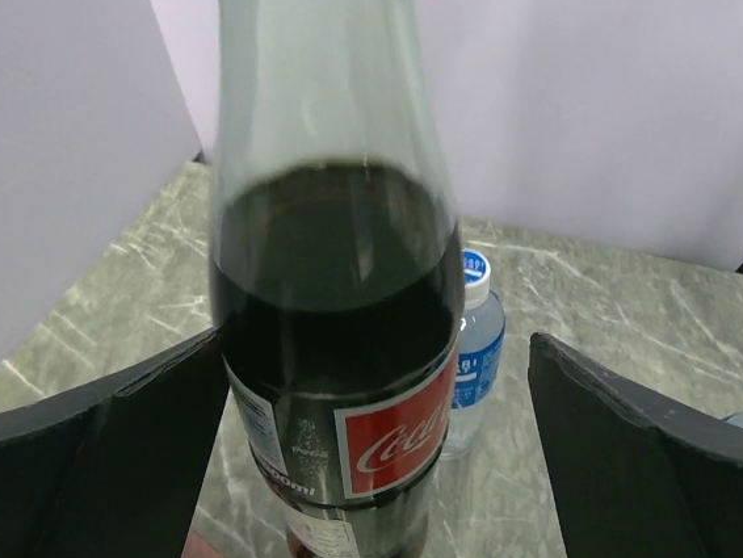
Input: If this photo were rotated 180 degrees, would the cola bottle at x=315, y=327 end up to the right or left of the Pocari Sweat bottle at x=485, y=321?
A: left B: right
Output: B
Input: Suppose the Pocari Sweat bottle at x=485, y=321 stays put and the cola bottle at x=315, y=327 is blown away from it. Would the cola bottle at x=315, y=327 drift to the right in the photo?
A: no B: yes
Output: A
